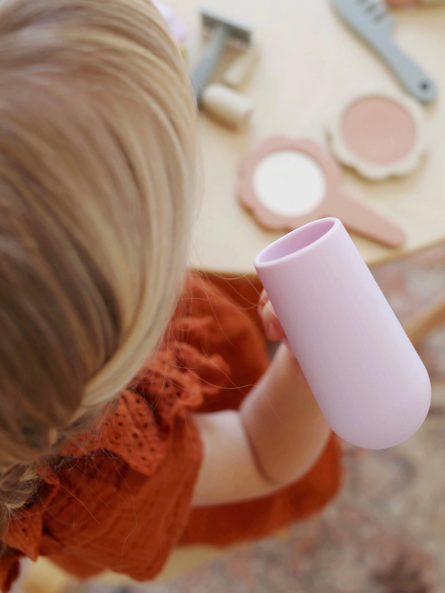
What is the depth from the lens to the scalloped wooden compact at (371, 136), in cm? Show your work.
Edges: (329, 136), (425, 137)
Actual size across the line of sight ~ 9.1 cm
Apparent size = sqrt((425 - 329)**2 + (137 - 136)**2) = 96 px
Focal length ~ 610 px
Distance = focal length * actual size / apparent size = 610 * 9.1 / 96 = 57.8 cm
